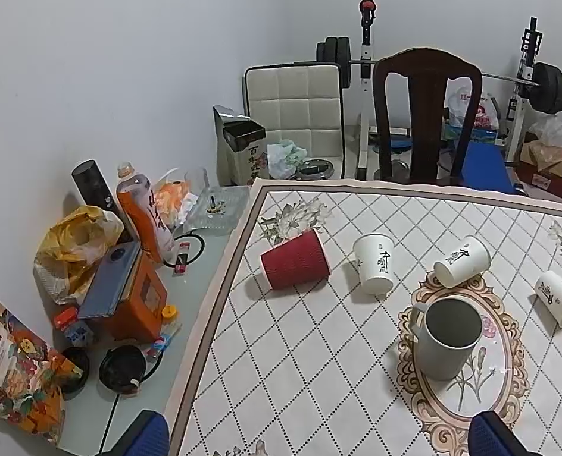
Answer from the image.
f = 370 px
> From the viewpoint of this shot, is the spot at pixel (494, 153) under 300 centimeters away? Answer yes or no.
yes
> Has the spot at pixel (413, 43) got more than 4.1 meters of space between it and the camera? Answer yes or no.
no
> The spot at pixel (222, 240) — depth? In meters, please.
0.776 meters
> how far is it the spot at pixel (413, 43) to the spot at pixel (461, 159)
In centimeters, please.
113.1 centimeters
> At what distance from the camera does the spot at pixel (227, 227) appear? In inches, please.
31.1 inches
